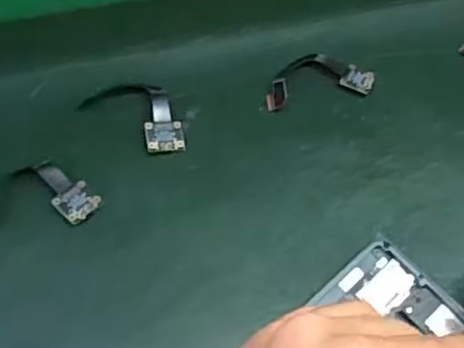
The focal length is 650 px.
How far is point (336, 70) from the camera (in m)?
0.401
